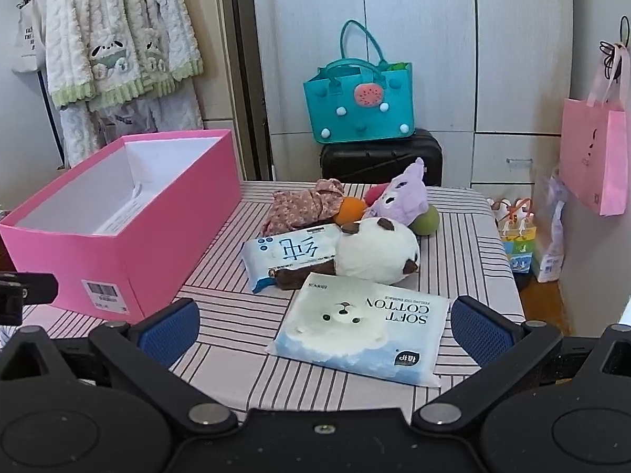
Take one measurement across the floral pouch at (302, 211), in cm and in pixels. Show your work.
True size ≈ 4.6 cm
Edges: (297, 190), (307, 226)
Size in the image = √((307 − 297)² + (226 − 190)²) = 37 px
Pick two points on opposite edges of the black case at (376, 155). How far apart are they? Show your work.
True size ≈ 35.8 cm
Edges: (320, 154), (442, 158)
Size in the image = √((442 − 320)² + (158 − 154)²) = 122 px
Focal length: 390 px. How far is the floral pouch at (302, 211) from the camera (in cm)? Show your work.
Distance from the camera = focal length × true size ÷ size in the image = 390 × 4.6 ÷ 37 = 48.5 cm
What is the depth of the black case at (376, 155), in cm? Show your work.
Distance from the camera = focal length × true size ÷ size in the image = 390 × 35.8 ÷ 122 = 114.4 cm
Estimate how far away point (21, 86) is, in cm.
121.2
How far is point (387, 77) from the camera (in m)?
1.029
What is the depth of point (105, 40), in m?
0.941
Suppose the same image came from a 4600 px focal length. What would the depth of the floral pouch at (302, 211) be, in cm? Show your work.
Distance from the camera = focal length × true size ÷ size in the image = 4600 × 4.6 ÷ 37 = 571.9 cm
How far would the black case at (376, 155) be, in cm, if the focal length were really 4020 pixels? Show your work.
Distance from the camera = focal length × true size ÷ size in the image = 4020 × 35.8 ÷ 122 = 1179.6 cm
